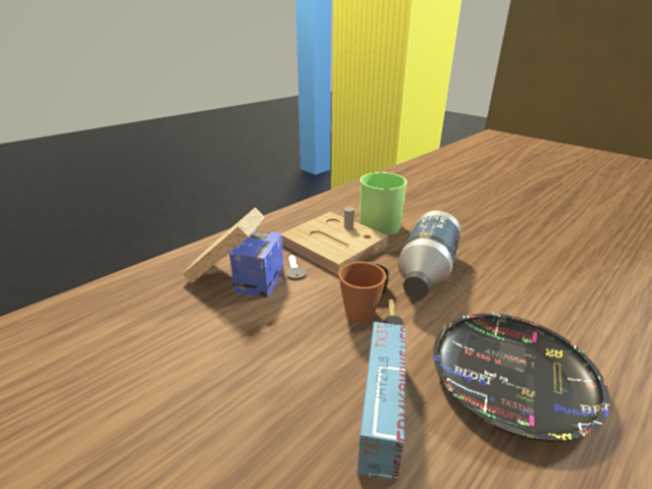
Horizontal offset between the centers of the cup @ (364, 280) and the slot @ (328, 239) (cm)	15 centimetres
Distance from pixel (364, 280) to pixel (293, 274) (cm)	11 centimetres
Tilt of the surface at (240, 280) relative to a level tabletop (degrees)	90°
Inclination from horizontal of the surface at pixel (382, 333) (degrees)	0°
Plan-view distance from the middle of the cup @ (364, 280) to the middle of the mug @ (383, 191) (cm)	23 centimetres
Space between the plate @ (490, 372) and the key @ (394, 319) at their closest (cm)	4 centimetres
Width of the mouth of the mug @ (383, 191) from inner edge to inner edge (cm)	7 centimetres
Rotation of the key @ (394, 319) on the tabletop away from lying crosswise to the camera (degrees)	85°
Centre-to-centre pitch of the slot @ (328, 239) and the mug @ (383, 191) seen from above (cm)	12 centimetres
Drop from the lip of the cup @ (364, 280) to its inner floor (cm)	5 centimetres
